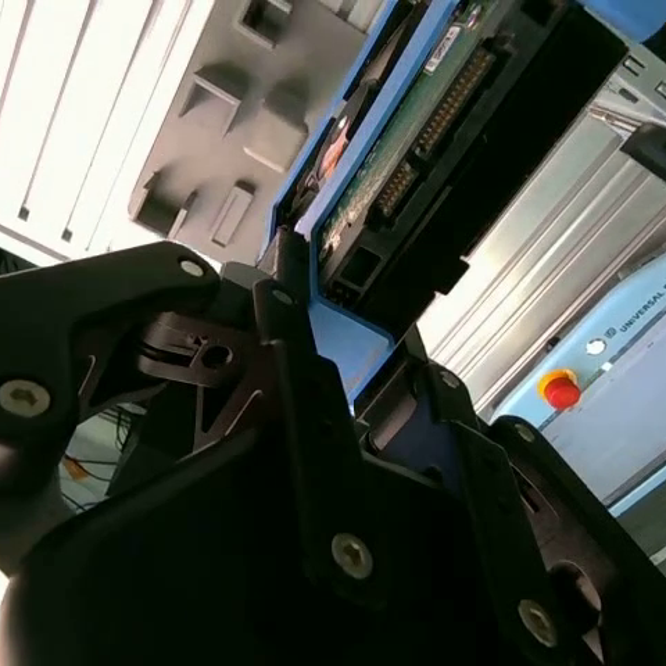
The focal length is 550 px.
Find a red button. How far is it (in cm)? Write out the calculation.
Location: (562, 391)
Edge pixels: (550, 382), (574, 405)
Size in pixels = √((574 - 550)² + (405 - 382)²) = 33 px
Real size ≈ 2.9 cm
Distance = focal length × real size / size in pixels = 550 × 2.9 / 33 = 48.3 cm
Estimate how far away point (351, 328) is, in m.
0.13
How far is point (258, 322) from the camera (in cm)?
10.8
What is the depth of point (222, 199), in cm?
45.8
